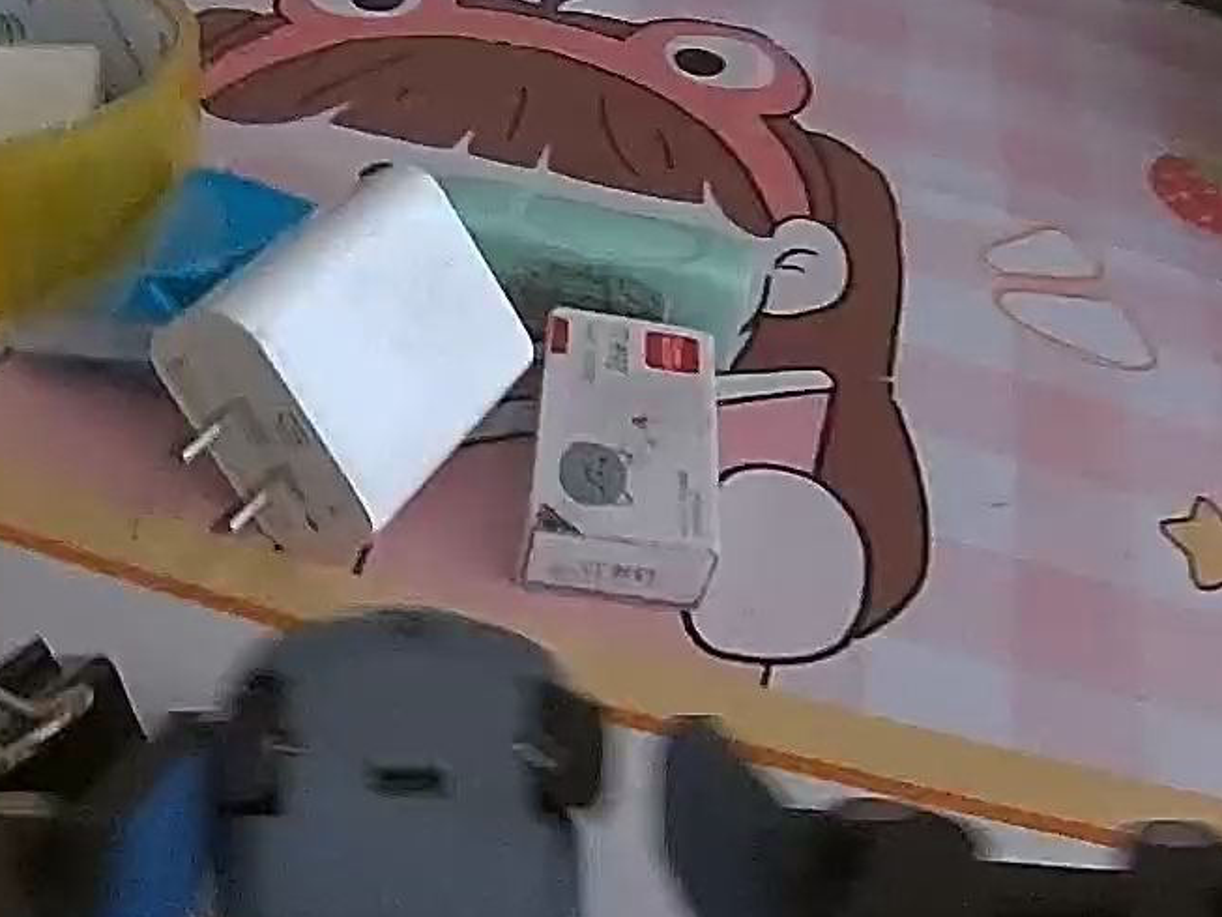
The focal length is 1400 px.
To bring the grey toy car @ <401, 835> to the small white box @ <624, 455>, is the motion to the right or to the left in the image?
right
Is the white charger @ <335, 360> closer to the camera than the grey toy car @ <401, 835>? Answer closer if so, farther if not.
farther
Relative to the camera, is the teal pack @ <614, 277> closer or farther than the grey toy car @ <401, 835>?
farther
